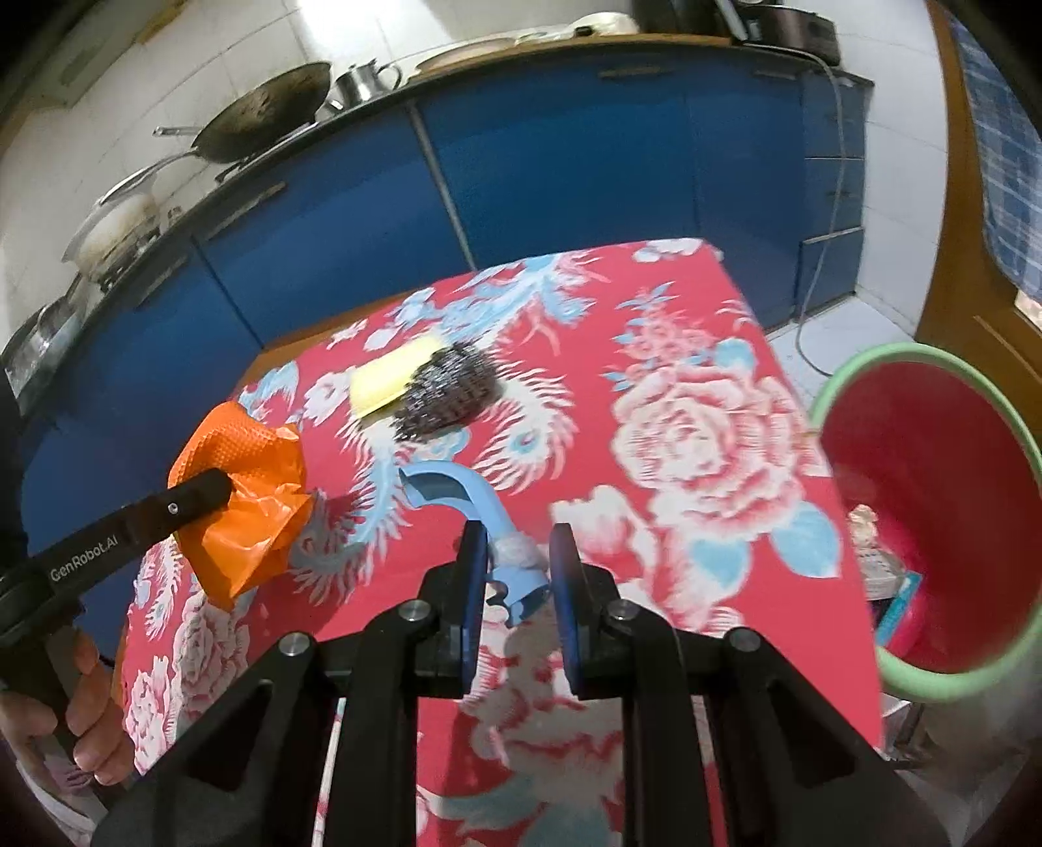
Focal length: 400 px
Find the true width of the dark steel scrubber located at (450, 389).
4.1 cm.

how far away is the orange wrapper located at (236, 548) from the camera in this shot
14.3 cm.

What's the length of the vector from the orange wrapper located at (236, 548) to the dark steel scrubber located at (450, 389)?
14.5 cm.

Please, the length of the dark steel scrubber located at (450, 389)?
6.4 cm.

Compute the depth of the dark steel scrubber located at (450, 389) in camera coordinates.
22.9 cm.

